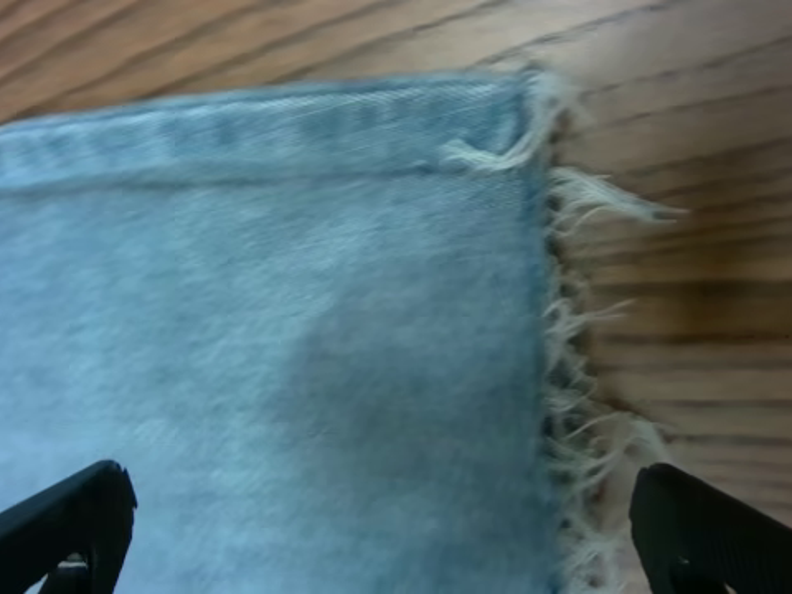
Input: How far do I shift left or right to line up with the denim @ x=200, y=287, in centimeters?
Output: Left 5.2 cm.
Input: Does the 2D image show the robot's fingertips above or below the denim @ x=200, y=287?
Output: Below.
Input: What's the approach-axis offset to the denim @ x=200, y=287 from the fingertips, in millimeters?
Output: 67 mm.
